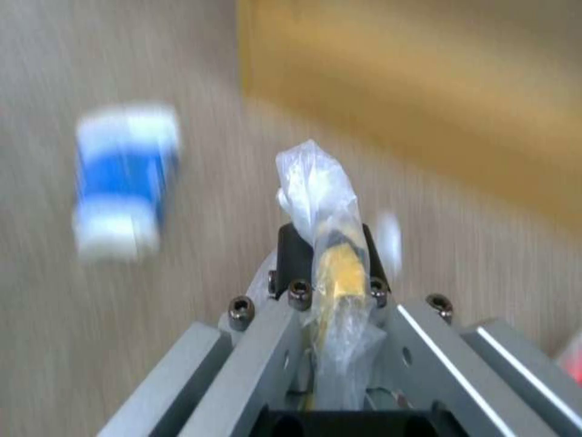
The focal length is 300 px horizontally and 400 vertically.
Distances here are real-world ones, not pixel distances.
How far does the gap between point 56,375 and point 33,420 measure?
0.035m

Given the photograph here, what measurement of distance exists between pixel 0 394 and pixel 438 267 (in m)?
0.502

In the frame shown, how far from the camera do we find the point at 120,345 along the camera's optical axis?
1.141ft

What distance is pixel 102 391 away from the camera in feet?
1.068

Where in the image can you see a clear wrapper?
[325,207]

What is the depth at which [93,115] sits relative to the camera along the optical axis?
0.432m

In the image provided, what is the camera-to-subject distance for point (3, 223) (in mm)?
375

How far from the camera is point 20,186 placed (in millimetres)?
383

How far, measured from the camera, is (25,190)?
382 mm

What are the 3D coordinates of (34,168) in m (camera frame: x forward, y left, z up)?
(0.390, 0.347, 0.049)

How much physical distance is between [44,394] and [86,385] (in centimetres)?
4.1

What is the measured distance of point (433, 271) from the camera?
351 millimetres

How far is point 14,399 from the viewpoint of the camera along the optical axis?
1.033 feet

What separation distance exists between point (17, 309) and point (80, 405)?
132 millimetres

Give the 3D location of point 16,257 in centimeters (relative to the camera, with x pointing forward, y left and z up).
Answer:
(37.9, 36.0, -3.9)
